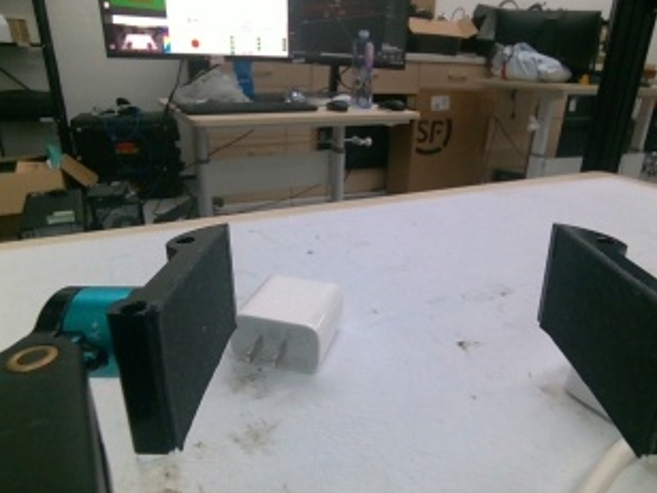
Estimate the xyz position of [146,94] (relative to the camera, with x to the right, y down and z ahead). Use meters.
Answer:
(-1.109, -0.926, 2.873)

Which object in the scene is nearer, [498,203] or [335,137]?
[498,203]

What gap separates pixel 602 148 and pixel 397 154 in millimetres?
1489

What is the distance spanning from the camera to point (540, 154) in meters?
2.319

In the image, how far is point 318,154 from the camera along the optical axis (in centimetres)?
207.3

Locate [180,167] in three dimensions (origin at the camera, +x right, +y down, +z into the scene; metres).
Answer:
(-0.843, -0.451, 2.683)

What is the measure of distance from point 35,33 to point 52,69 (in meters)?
0.216

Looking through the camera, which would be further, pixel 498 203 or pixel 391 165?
pixel 391 165

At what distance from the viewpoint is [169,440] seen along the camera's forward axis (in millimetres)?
77

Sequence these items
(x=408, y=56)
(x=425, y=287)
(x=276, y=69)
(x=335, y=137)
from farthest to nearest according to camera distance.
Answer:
(x=408, y=56) > (x=276, y=69) > (x=335, y=137) > (x=425, y=287)

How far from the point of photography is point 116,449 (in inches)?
7.46

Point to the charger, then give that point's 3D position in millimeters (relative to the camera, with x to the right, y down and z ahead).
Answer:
(284,323), at (-21, 37, 228)

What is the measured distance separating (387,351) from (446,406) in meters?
0.049

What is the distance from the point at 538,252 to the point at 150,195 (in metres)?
2.630

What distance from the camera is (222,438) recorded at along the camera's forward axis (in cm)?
19.5

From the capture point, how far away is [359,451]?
18.9cm

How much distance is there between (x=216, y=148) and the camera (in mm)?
2322

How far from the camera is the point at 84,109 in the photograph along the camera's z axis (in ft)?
9.164
